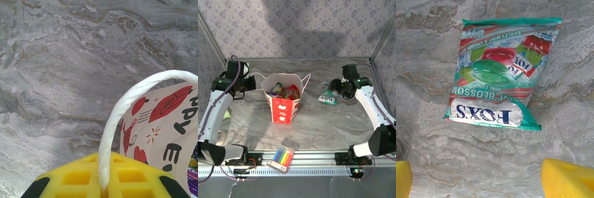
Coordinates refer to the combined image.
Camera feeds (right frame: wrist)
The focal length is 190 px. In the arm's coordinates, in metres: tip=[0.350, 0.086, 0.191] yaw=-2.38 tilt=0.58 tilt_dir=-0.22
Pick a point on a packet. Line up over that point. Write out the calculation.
Packet: pixel (501, 84)
Spot straight below the gripper: (515, 130)
Gap right in the picture ~ -0.014 m
Gap up in the picture ~ 0.058 m
Picture right, in the arm's axes = (cos(yaw), sin(yaw)) = (cos(-2.38), sin(-2.38)) = (-0.724, -0.690)
Picture up, in the arm's axes = (-sin(yaw), cos(yaw)) = (0.690, -0.724)
Move = gap right * picture right + gap up * picture up = -0.014 * (-0.724, -0.690) + 0.058 * (0.690, -0.724) = (0.050, -0.032) m
Target = tip + move = (0.350, 0.086) + (0.050, -0.032) = (0.400, 0.054) m
Length of the move = sqrt(0.050**2 + (-0.032)**2) = 0.059 m
Lined up before moving (within 0.02 m)? 0.059 >= 0.02, so no
